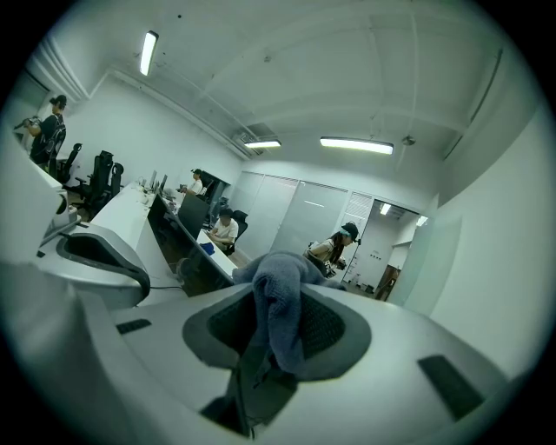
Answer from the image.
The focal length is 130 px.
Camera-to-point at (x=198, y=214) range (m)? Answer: Approximately 0.80 metres.
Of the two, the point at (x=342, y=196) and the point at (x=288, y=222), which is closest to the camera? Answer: The point at (x=342, y=196) is nearer.
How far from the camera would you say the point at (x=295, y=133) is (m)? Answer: It's 3.13 metres away.
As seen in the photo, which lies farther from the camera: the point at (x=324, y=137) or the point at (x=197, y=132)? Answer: The point at (x=197, y=132) is more distant.
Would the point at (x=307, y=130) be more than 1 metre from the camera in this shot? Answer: yes
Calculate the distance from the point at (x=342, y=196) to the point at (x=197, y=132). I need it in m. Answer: Around 4.16 metres.
